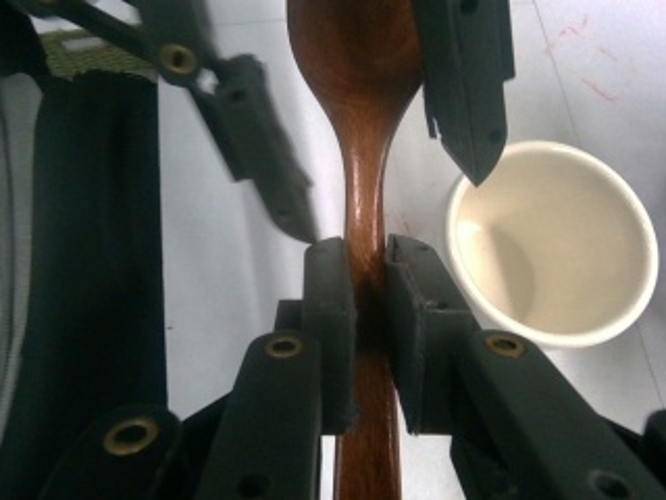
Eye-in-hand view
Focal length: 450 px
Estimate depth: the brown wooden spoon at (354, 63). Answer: 9.2 cm
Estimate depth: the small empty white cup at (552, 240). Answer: 17.1 cm
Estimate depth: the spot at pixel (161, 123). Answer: 21.0 cm
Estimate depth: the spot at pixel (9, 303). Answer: 23.7 cm
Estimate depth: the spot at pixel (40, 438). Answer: 23.9 cm
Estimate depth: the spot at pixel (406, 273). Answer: 8.2 cm
